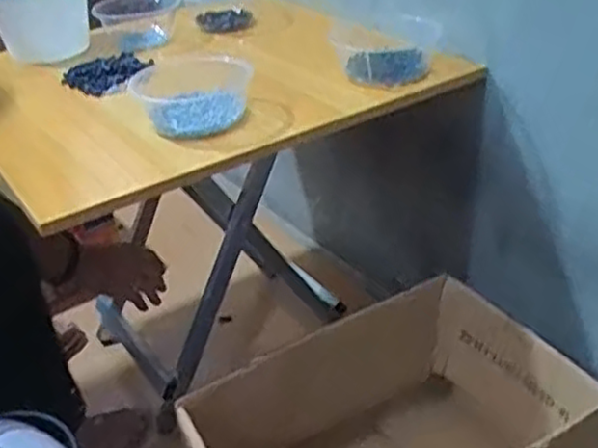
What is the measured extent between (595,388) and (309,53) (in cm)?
64.9

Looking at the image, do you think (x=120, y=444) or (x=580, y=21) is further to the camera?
(x=120, y=444)

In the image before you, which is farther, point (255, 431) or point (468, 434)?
point (468, 434)

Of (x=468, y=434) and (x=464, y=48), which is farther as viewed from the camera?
(x=468, y=434)

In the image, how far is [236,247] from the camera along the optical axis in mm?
1038

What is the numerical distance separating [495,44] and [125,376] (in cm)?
77.9

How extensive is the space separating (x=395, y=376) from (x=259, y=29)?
57.4cm

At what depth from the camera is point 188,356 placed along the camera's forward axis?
3.552 ft

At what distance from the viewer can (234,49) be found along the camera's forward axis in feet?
3.81

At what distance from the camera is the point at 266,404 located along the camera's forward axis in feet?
2.98

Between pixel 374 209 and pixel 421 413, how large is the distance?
35.4cm

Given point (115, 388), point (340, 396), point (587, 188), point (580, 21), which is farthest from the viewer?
point (115, 388)

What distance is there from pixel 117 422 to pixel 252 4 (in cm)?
67.3

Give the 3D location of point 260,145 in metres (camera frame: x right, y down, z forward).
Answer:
(-0.042, -0.086, 0.810)

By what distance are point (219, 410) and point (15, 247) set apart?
305mm

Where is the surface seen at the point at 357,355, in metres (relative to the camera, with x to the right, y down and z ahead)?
(0.076, 0.172, 0.960)

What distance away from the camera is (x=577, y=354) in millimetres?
963

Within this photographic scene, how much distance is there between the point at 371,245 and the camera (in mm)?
1340

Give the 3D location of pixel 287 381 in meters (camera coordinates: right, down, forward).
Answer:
(-0.014, 0.195, 0.915)

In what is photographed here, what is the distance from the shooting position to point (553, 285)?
0.97 m

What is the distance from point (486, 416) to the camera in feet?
3.62

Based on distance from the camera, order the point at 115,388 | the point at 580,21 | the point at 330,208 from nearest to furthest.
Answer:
the point at 580,21 < the point at 115,388 < the point at 330,208

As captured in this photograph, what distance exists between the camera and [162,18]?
3.755 feet
